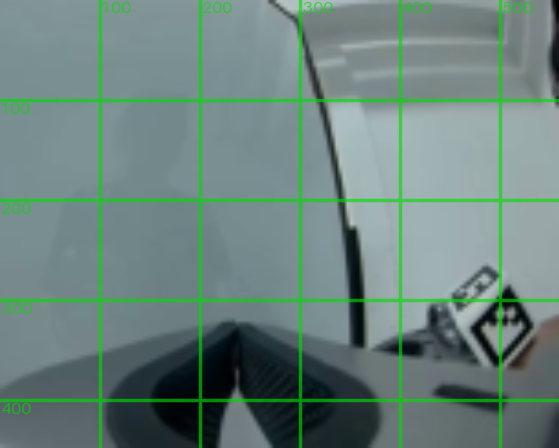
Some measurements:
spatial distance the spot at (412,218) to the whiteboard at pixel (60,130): 85.0 centimeters
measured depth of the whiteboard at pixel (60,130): 11.7 centimeters
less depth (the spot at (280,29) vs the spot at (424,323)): the spot at (280,29)
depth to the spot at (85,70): 13.1 centimeters
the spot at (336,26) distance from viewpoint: 79.0 centimeters
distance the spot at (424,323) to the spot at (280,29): 91.8 centimeters
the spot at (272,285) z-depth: 26.2 centimeters
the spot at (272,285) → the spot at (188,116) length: 21.3 centimeters
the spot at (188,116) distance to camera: 21.0 centimeters
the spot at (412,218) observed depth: 70.7 centimeters
